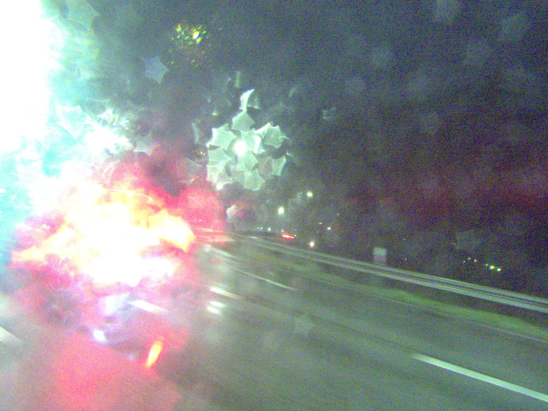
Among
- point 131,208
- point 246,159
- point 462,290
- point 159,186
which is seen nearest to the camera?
point 131,208

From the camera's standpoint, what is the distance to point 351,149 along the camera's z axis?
58.7 ft

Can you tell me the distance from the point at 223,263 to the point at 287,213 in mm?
16213

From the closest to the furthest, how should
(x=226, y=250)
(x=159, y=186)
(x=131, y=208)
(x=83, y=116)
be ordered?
1. (x=131, y=208)
2. (x=159, y=186)
3. (x=226, y=250)
4. (x=83, y=116)

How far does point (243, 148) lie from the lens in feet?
112

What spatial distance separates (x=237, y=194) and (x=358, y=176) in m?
17.6

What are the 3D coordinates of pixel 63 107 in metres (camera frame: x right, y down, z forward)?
(-10.12, -4.52, 16.97)

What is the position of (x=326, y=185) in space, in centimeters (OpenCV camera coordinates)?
(397, -148, 2529)

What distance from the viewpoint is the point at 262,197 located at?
138ft

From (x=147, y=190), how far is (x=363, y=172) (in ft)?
50.5

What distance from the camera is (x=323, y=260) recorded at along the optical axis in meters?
11.0

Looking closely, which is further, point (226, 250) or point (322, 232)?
point (322, 232)

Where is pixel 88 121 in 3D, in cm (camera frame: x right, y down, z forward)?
(-920, -401, 1745)

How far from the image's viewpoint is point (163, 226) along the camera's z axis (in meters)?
5.24

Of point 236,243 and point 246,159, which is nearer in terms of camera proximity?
point 236,243

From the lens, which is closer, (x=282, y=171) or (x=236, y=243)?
(x=236, y=243)

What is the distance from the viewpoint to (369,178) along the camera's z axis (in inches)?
730

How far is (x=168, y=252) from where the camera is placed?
5293 mm

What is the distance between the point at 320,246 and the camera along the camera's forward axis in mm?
19414

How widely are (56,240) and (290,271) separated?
7.47m

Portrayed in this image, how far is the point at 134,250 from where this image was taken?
16.2 feet

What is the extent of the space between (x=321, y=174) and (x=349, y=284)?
1613cm

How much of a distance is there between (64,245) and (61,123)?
47.9 ft
